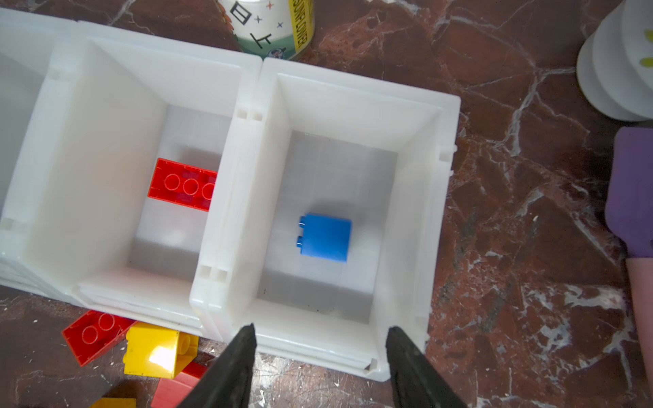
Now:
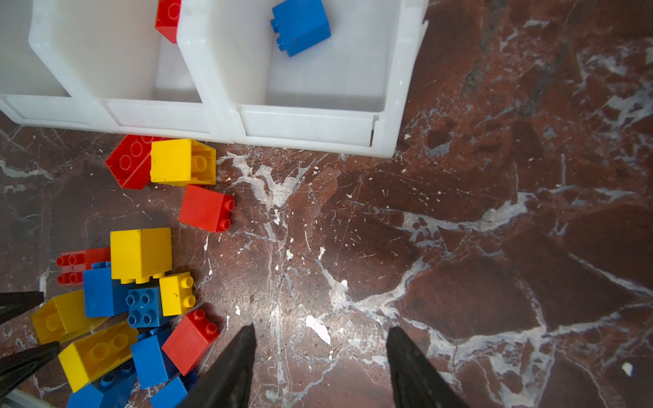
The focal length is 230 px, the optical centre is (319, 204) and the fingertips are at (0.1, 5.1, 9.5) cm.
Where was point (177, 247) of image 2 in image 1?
out of view
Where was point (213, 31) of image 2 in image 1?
[230, 291]
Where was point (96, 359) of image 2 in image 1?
out of view
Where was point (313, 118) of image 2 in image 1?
[315, 349]
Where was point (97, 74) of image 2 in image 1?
[72, 262]
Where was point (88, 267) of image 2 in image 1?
out of view
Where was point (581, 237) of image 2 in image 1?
out of view
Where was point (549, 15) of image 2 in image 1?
[503, 250]
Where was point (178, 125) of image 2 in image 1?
[165, 319]
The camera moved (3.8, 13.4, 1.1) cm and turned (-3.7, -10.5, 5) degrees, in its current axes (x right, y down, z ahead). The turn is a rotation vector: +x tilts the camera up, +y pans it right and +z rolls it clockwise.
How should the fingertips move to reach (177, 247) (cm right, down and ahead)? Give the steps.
Match in image 1: out of view, so can't triangulate
Depth: about 22.1 cm
Right of the camera: about -13.7 cm
Down from the camera: about 3.9 cm
From the fingertips = (right, down, depth) - fingertips = (-13.7, 3.9, 22.1) - (0.1, 5.1, 9.5) = (-13.8, -1.2, 12.6) cm
Between the fingers? no
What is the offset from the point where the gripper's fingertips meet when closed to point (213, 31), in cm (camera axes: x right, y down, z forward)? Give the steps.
Match in image 1: (230, 291)
Lens distortion: small
Without the rotation = (230, 291) rotated by (3.7, 10.5, -5) degrees = (284, 276)
Disparity in y = 276 - 31 = 245 px
Pixels from centre = 276 - 204 = 72 px
Depth = (focal length * move down - pixels from centre * move ahead) / disparity = (230 * 13.4 - 72 * 1.1) / 245 = (3082 - 79.2) / 245 = 3002.8 / 245 = 12.3 cm
Right of the camera: about -5.7 cm
Down from the camera: about -8.7 cm
From the fingertips = (right, down, depth) - fingertips = (-5.7, -8.7, 12.3) - (0.1, 5.1, 9.5) = (-5.8, -13.8, 2.8) cm
Between the fingers? no
